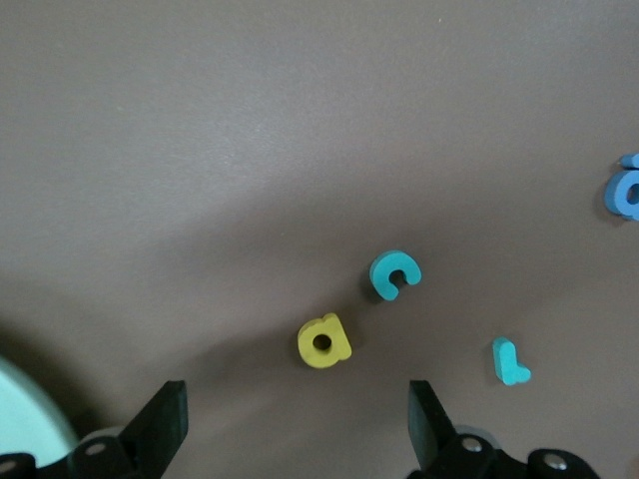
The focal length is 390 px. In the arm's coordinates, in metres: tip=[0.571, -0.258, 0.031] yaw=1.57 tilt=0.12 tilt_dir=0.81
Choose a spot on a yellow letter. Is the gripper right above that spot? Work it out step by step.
Yellow letter: pixel (322, 341)
Where the gripper would land: (296, 349)
Gap right in the picture: about 0.014 m
Gap up in the picture: about 0.004 m
Picture right, in the arm's axes = (cos(yaw), sin(yaw)) = (cos(1.57), sin(1.57)) = (0.001, 1.000)
Picture up, in the arm's axes = (-sin(yaw), cos(yaw)) = (-1.000, 0.001)
Move = gap right * picture right + gap up * picture up = 0.014 * (0.001, 1.000) + 0.004 * (-1.000, 0.001) = (-0.004, 0.014) m
Target = tip + move = (0.571, -0.258) + (-0.004, 0.014) = (0.567, -0.244) m
Distance to move = sqrt((-0.004)^2 + 0.014^2) = 0.015 m
Lined up (within 0.02 m)? 0.015 < 0.02, so yes
